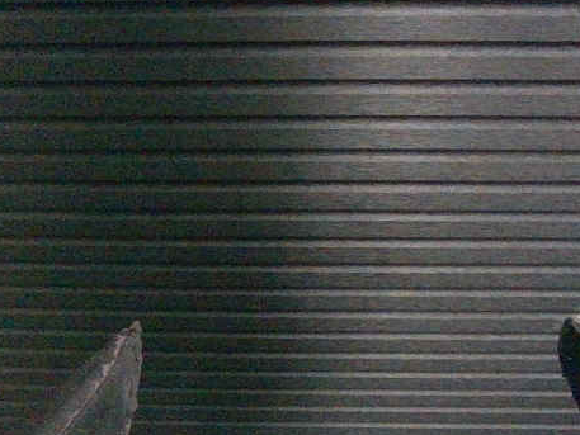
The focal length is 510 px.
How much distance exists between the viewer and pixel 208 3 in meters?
0.292

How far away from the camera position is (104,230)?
36.4cm

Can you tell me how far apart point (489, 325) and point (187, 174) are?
0.257m

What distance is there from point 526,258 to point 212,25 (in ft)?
0.876

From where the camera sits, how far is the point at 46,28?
11.87 inches

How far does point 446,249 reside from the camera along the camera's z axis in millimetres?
367

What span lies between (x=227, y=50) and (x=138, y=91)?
0.201 ft

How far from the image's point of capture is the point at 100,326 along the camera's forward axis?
1.320ft

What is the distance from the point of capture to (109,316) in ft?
1.308

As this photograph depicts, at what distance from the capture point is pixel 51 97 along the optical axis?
0.320m

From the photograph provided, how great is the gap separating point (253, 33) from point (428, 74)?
0.348 ft

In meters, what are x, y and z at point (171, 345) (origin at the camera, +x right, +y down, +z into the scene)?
(-0.095, 0.104, 0.412)

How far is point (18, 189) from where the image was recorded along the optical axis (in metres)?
0.351

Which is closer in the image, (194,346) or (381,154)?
(381,154)

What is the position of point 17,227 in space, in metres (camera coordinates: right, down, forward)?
(-0.194, 0.007, 0.366)

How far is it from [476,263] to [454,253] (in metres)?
0.019

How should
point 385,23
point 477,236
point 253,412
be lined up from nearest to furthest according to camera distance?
point 385,23 < point 477,236 < point 253,412

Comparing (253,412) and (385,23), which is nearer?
(385,23)

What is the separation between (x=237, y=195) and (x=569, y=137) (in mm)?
218

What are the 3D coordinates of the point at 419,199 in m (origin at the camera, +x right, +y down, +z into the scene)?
(0.089, -0.012, 0.347)

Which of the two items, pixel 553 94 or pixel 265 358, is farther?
pixel 265 358

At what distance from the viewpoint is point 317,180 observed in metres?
0.344

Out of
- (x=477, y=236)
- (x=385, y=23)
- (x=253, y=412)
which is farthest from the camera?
(x=253, y=412)
